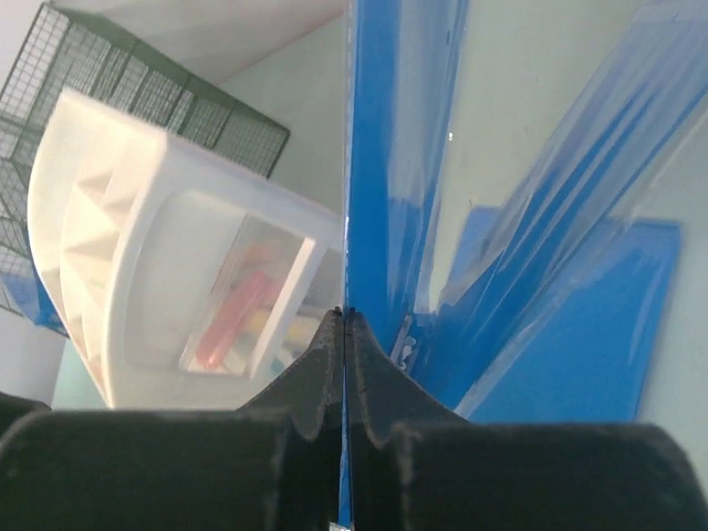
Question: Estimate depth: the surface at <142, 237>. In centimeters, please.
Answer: Around 24.8 centimeters

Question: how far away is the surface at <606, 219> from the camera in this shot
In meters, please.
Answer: Around 0.347 meters

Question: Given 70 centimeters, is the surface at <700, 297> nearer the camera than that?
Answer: Yep

